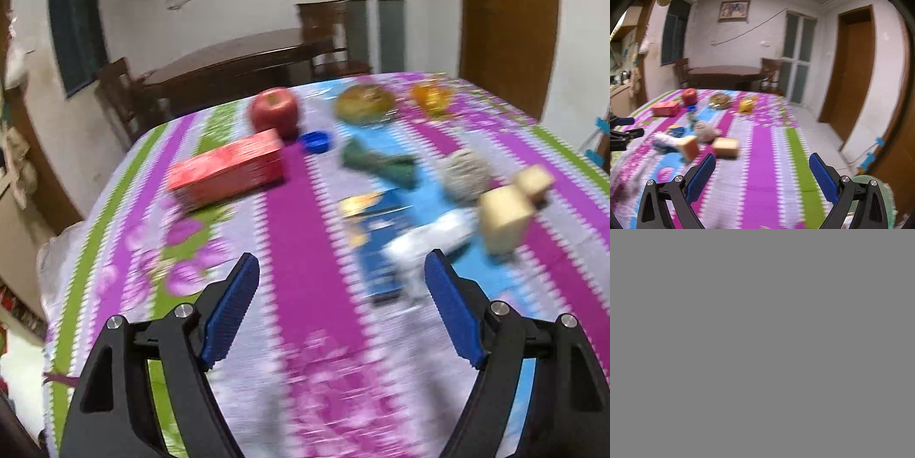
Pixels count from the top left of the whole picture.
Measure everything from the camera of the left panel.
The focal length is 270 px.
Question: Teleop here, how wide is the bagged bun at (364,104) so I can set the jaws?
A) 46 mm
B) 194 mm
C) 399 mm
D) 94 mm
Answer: D)

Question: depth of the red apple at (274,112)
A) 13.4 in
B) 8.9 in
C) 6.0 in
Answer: A)

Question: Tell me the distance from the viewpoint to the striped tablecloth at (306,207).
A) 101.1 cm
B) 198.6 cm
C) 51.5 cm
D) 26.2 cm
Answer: D)

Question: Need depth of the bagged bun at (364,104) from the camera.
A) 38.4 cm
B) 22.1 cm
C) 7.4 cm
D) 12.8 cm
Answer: A)

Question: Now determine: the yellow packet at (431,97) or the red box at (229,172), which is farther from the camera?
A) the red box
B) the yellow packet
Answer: B)

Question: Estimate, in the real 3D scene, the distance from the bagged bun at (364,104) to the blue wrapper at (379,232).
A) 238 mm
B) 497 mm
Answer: A)

